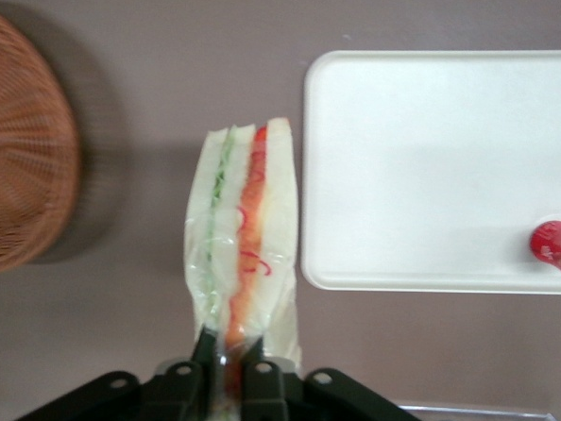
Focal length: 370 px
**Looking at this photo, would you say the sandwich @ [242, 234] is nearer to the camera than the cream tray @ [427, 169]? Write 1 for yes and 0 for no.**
1

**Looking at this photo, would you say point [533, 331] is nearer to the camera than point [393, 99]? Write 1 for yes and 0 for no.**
0

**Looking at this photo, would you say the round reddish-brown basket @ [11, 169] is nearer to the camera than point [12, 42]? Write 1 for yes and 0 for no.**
0

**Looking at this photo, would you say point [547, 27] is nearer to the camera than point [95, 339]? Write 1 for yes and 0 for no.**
1

